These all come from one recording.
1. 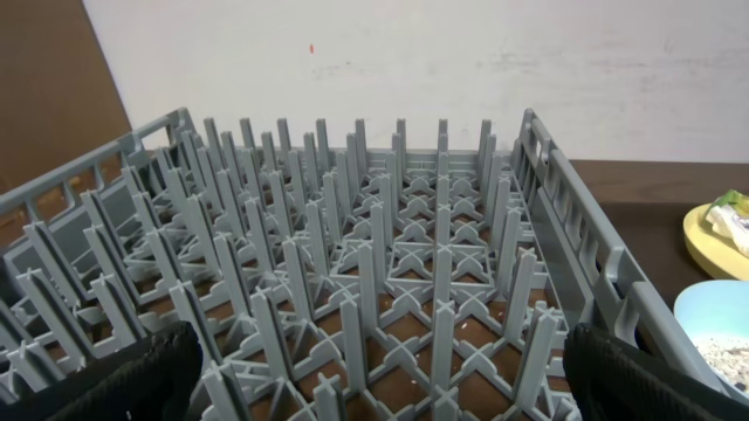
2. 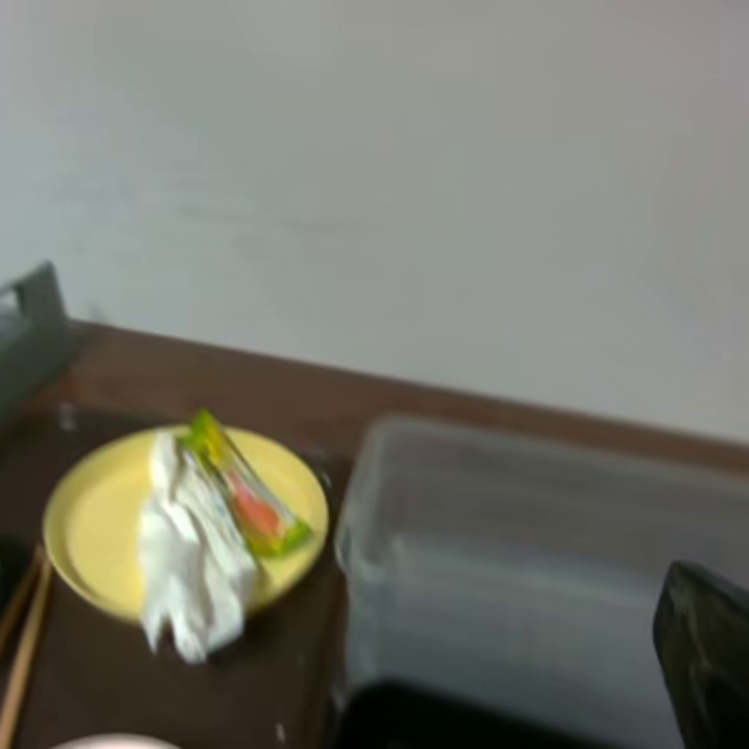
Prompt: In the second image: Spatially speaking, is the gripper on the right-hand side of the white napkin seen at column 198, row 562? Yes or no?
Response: yes

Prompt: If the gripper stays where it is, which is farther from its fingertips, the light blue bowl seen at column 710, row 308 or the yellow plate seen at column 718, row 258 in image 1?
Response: the yellow plate

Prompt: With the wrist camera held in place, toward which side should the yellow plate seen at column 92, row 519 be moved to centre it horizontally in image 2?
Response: right

